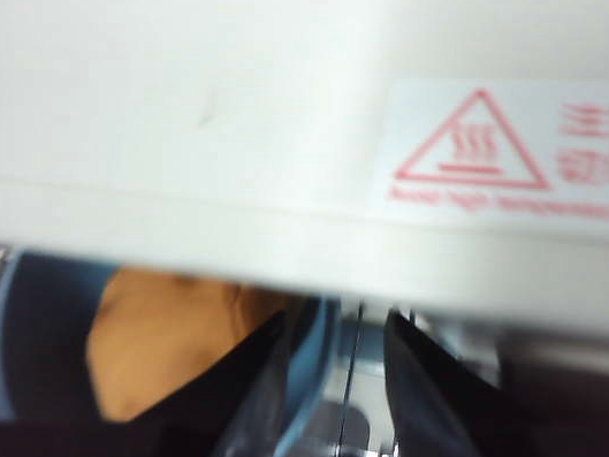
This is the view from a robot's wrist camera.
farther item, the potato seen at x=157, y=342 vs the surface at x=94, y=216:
the potato seen at x=157, y=342
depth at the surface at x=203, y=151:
8.7 cm
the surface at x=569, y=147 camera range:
6.8 cm
